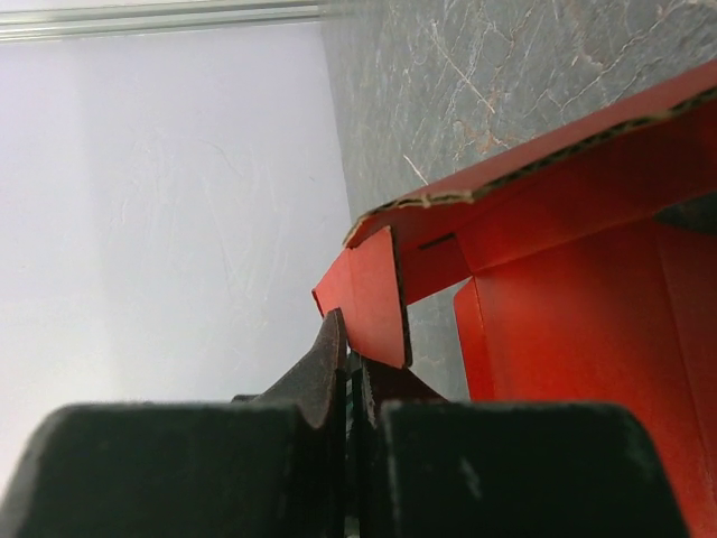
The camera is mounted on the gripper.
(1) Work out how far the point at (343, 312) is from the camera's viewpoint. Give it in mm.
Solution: 136 millimetres
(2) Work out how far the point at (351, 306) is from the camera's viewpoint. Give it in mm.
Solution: 122 millimetres
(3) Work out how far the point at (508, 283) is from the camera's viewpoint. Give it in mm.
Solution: 179 millimetres
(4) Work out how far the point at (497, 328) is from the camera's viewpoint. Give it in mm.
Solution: 195 millimetres
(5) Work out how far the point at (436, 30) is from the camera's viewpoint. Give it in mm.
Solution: 225 millimetres
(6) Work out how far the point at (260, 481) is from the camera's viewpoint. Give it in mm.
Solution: 31 millimetres
